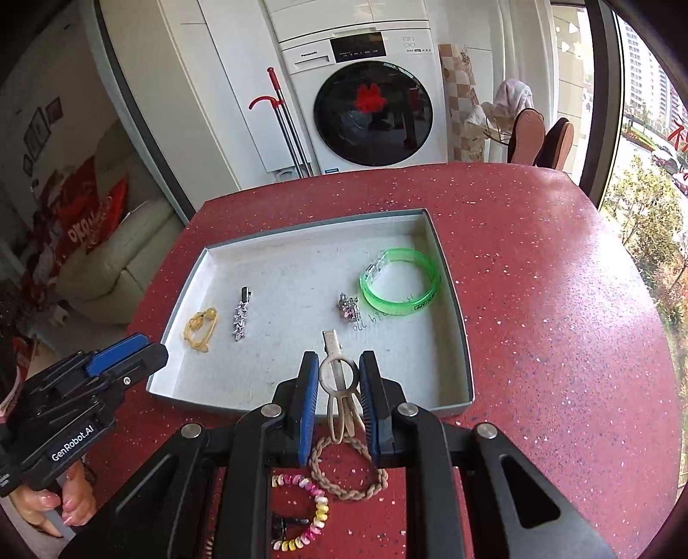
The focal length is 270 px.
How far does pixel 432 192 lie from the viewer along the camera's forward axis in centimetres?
34.5

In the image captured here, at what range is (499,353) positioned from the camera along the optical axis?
19.0cm

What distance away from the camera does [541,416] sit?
145 millimetres

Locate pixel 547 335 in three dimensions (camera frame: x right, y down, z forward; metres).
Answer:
(0.193, 0.038, 0.183)

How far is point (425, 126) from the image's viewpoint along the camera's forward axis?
907 mm

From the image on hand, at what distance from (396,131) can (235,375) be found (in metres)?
1.104

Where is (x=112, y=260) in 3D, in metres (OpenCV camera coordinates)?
(-0.832, -0.123, 0.711)

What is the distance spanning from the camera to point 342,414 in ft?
0.380

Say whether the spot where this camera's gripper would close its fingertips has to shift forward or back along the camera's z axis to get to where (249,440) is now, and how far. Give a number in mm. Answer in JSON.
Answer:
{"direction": "back", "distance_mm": 68}

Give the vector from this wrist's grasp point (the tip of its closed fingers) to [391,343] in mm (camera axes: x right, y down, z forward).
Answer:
(45, 6, 89)

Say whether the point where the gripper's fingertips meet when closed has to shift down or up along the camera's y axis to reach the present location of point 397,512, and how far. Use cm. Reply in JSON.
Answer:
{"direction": "down", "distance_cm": 11.8}

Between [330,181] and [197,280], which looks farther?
[330,181]

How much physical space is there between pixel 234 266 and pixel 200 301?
2.59 inches

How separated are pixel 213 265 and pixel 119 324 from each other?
1.143 metres

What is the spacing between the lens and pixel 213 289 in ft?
1.049

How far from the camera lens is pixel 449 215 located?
308mm

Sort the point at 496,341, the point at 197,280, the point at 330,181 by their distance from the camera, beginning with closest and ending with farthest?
the point at 496,341, the point at 197,280, the point at 330,181

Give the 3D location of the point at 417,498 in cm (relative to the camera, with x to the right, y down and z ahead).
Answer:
(1.7, 4.4, 4.2)

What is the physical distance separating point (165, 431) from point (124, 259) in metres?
0.875

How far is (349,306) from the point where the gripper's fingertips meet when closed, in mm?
116

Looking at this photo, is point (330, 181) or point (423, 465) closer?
point (423, 465)

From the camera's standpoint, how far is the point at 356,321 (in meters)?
0.239

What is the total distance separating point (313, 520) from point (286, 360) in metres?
0.143

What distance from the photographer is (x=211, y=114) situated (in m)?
0.713

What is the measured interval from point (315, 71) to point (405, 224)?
0.933 m

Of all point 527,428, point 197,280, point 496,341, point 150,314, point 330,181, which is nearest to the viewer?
point 527,428

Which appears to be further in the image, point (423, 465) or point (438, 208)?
point (438, 208)
